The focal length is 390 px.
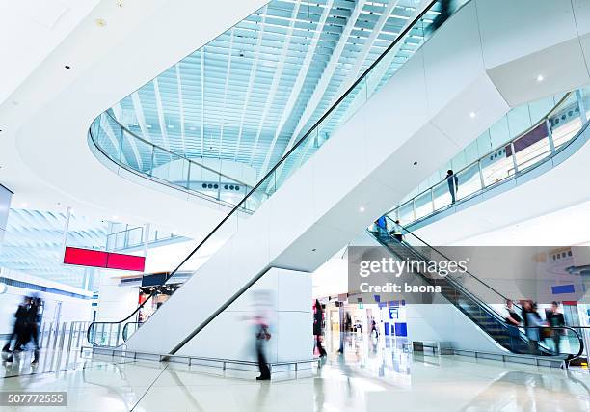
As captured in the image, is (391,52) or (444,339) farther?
(444,339)

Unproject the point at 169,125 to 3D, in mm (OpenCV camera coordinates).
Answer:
(-4313, -2743, 13508)

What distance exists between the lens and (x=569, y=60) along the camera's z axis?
4773mm

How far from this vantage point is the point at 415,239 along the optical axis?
12.7m

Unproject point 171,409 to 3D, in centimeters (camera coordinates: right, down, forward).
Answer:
(-140, 229, 444)

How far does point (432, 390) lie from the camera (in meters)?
5.66

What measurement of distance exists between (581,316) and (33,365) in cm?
1438

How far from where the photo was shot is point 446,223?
12844 mm

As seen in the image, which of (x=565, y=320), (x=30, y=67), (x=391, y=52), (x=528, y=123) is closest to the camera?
(x=30, y=67)

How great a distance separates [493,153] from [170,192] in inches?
384

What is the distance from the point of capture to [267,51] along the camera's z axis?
9508 mm

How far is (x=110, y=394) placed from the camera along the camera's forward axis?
5352 mm

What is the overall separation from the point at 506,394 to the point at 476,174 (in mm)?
8329

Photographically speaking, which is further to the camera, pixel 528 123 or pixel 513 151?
pixel 528 123

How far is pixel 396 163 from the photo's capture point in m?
6.09

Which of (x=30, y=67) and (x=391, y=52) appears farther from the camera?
(x=391, y=52)

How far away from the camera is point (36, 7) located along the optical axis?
13.6 ft

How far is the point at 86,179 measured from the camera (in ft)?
33.4

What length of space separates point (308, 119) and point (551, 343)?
8.60 m

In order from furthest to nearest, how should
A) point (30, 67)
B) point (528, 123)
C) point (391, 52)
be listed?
point (528, 123)
point (391, 52)
point (30, 67)

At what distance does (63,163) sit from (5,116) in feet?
7.68

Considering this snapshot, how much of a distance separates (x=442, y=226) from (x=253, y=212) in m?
7.60

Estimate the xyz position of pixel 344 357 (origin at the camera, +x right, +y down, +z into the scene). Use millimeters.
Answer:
(1316, 4012, 10445)
